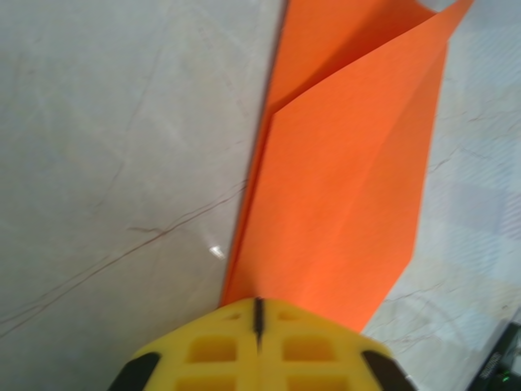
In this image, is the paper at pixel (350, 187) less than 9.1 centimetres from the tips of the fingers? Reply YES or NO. YES
